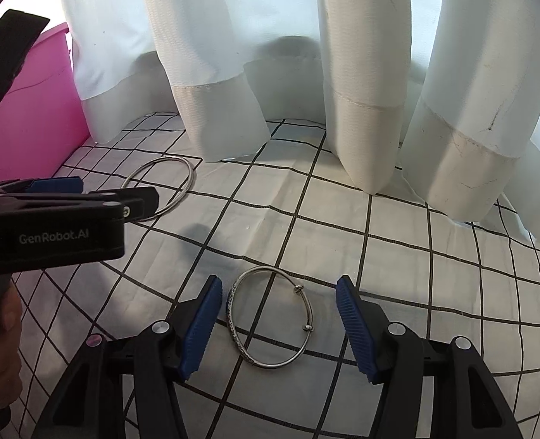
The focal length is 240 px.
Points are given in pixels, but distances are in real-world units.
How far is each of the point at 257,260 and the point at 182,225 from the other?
0.059 metres

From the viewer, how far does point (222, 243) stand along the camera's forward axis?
14.3 centimetres

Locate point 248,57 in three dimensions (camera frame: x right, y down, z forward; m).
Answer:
(-0.022, -0.151, 0.186)

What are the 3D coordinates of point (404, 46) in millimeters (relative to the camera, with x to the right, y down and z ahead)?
(65, -87, 81)

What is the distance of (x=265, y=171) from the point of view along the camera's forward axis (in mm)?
179

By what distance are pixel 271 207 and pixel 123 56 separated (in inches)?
10.70

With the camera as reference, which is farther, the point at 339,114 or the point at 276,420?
the point at 339,114

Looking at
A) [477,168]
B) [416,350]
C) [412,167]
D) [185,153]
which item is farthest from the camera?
[185,153]

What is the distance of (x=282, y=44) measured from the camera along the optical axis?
17.7cm

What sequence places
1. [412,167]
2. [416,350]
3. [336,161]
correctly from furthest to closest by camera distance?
[336,161]
[412,167]
[416,350]

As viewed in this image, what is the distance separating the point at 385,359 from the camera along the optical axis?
6.0 centimetres

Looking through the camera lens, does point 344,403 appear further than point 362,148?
No

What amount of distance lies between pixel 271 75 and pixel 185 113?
0.094 metres

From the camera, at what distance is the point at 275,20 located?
161mm

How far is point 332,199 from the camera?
0.526 feet

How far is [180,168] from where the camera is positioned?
7.62 inches

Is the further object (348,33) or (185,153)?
(185,153)

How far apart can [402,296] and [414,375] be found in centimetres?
7.4

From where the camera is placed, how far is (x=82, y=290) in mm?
125

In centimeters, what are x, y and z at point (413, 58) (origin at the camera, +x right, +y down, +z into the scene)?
(12.2, -14.1, 14.3)

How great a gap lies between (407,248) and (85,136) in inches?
16.24

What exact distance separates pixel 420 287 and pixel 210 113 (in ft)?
0.590

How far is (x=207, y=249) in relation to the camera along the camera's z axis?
5.54 inches
